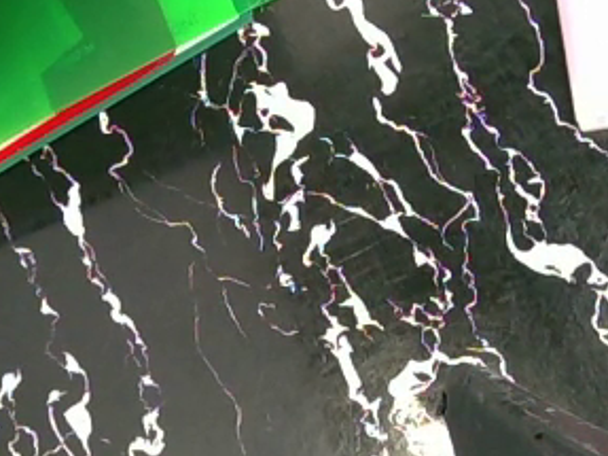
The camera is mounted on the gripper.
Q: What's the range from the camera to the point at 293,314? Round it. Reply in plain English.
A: I'd say 39cm.
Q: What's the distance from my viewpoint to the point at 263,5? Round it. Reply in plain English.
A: About 41cm.
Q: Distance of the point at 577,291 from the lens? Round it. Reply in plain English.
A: That's 36cm.
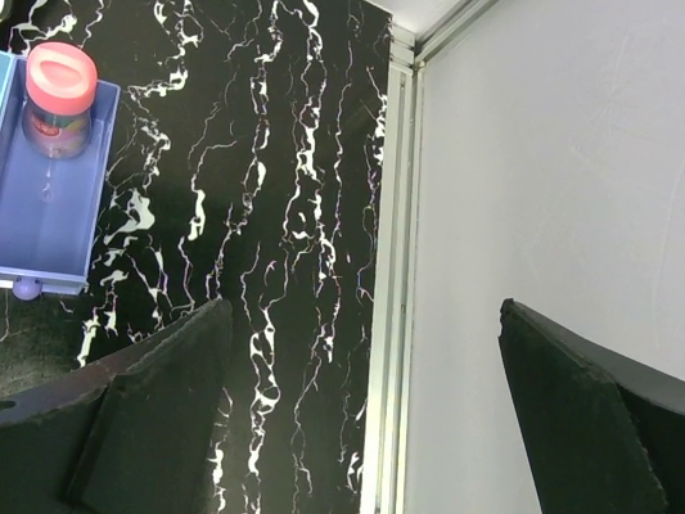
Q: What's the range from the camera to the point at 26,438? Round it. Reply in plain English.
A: I'd say 6cm.
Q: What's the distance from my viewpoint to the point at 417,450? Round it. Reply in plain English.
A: About 59cm.
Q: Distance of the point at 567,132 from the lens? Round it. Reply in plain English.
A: That's 47cm.
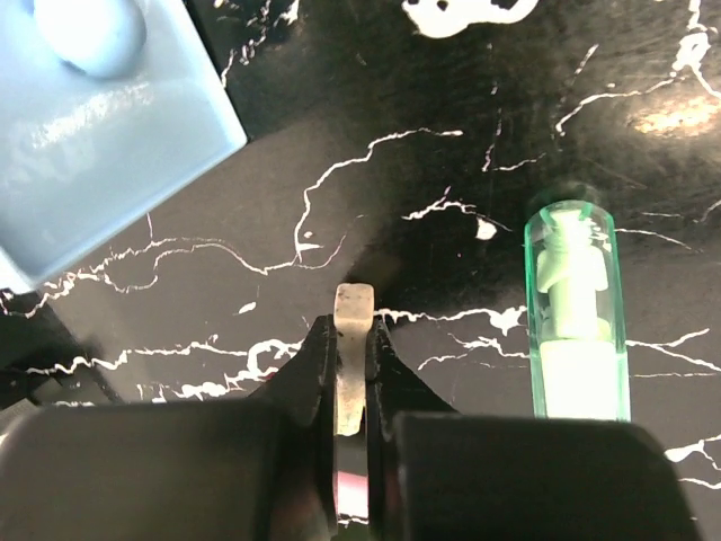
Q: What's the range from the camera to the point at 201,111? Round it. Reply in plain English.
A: I'd say 12cm.
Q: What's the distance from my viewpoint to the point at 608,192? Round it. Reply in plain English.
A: About 11cm.
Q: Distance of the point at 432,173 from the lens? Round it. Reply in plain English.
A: That's 12cm.
